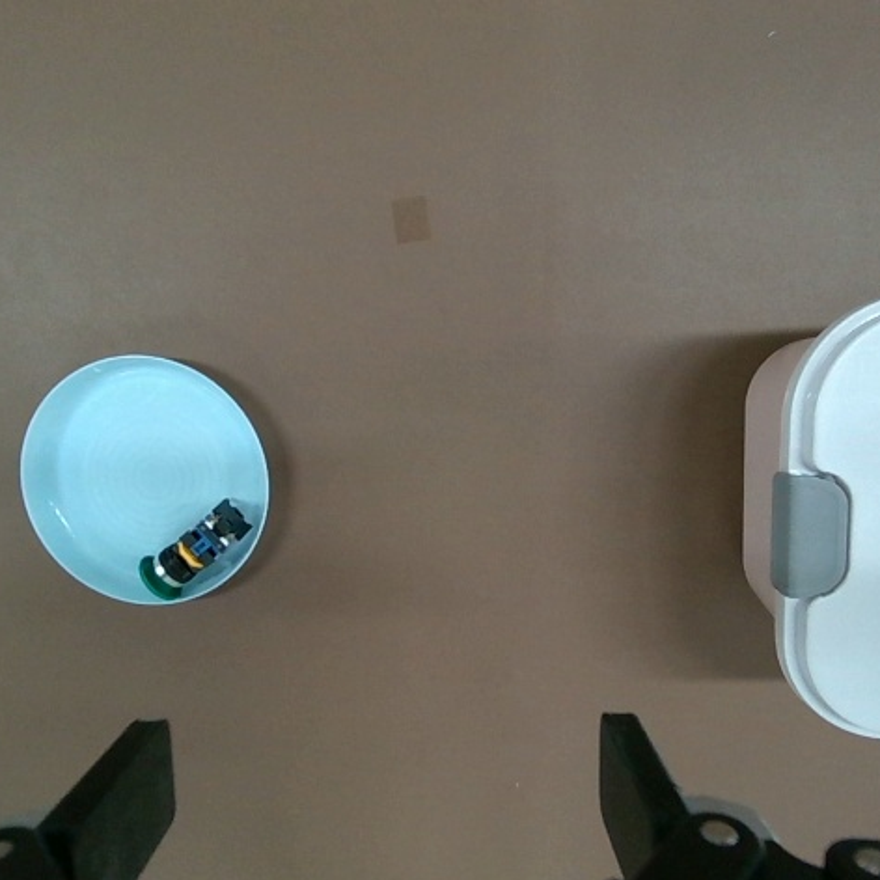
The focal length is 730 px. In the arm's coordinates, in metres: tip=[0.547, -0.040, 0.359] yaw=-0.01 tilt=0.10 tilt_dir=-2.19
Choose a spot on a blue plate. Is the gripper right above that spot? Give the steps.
Blue plate: pixel (138, 442)
Where the gripper would land: (452, 454)
Error right in the image ≈ -0.234 m
Error up in the image ≈ 0.010 m
Image right, in the arm's axes = (cos(yaw), sin(yaw)) = (cos(-0.01), sin(-0.01)) = (1.000, -0.010)
Image up, in the arm's axes = (-sin(yaw), cos(yaw)) = (0.010, 1.000)
Move = error right × image right + error up × image up = -0.234 × (1.000, -0.010) + 0.010 × (0.010, 1.000) = (-0.234, 0.012) m
Goal = tip + move = (0.547, -0.040) + (-0.234, 0.012) = (0.313, -0.028) m
Distance to move = √((-0.234)² + 0.012²) = 0.234 m
Lined up (within 0.02 m)? 0.234 ≥ 0.02, so no
